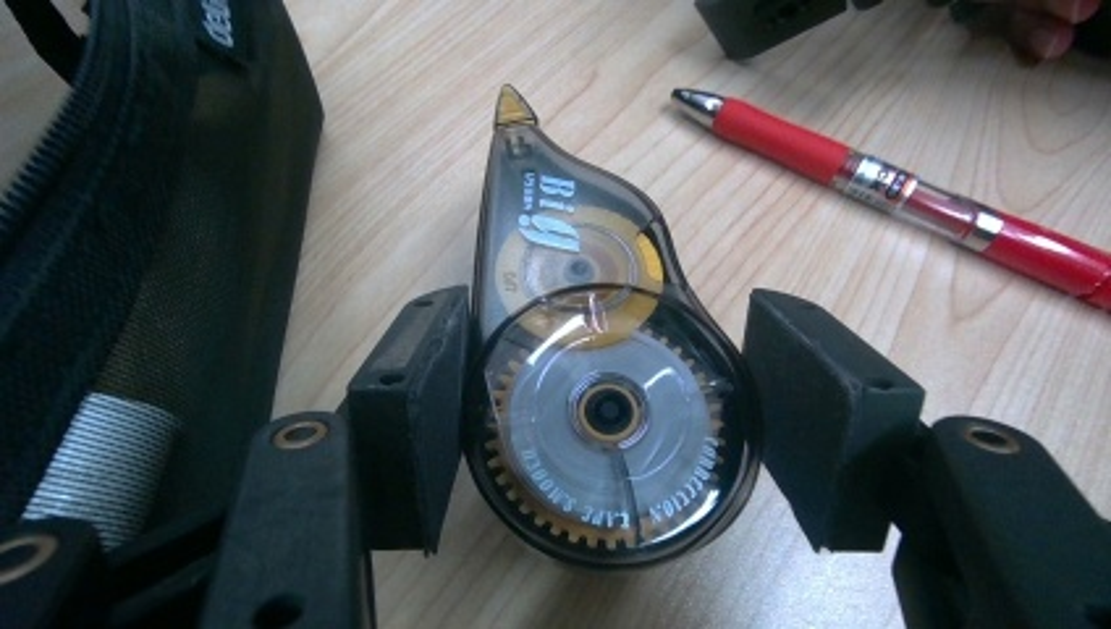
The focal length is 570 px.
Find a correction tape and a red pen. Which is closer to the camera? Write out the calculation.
Correction tape: pixel (611, 431), depth: about 8.6 cm
Red pen: pixel (1015, 242), depth: about 14.9 cm
Depths: 8.6 < 14.9
Answer: correction tape
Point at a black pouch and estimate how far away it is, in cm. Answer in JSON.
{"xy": [155, 197], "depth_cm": 7.2}
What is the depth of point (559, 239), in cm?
10.3
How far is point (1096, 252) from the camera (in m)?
0.146
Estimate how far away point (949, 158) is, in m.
0.174
